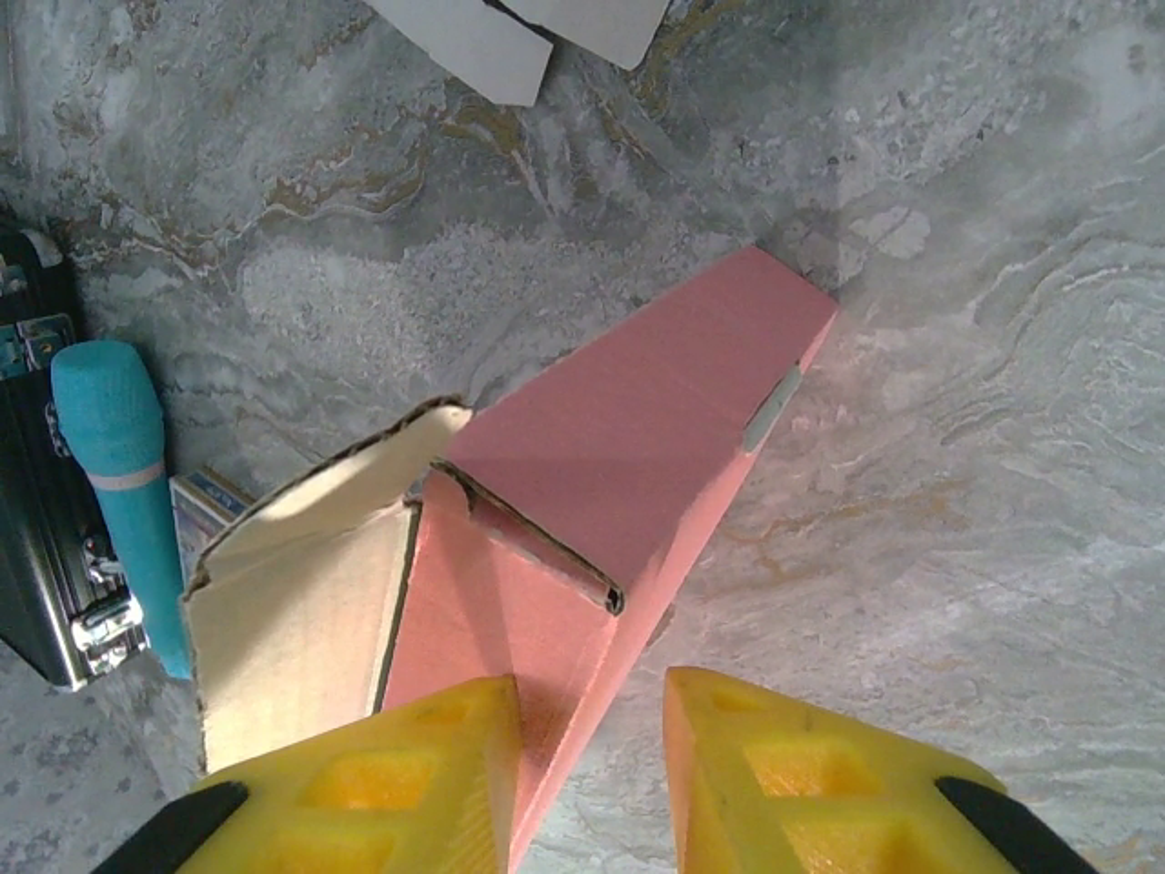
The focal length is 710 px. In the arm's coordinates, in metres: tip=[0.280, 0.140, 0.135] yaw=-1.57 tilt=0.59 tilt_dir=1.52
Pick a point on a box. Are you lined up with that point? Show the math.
Box: at (470, 556)
Spot straight below the gripper: (593, 707)
Offset right in the picture ≈ -0.013 m
Offset up in the picture ≈ 0.024 m
Picture right, in the arm's axes = (cos(yaw), sin(yaw)) = (cos(-1.57), sin(-1.57)) = (0.001, -1.000)
Picture up, in the arm's axes = (-sin(yaw), cos(yaw)) = (1.000, 0.001)
Move = offset right × picture right + offset up × picture up = -0.013 × (0.001, -1.000) + 0.024 × (1.000, 0.001) = (0.024, 0.013) m
Target = tip + move = (0.280, 0.140) + (0.024, 0.013) = (0.304, 0.153) m
Distance to move = √(0.024² + 0.013²) = 0.027 m
Lined up (within 0.02 m)? 0.027 ≥ 0.02, so no
